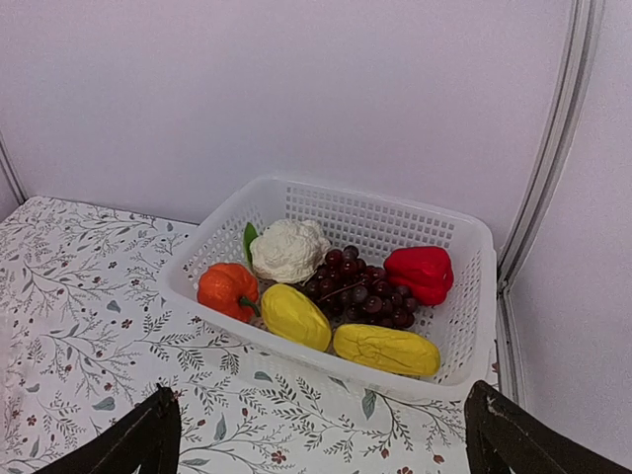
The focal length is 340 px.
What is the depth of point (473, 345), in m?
0.28
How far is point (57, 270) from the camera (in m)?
0.49
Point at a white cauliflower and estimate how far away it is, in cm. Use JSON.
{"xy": [288, 249], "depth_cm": 40.6}
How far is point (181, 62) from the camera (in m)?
0.42
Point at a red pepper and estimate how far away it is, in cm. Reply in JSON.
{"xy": [420, 273], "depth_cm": 39.5}
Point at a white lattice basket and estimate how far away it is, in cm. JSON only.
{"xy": [464, 326], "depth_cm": 32.7}
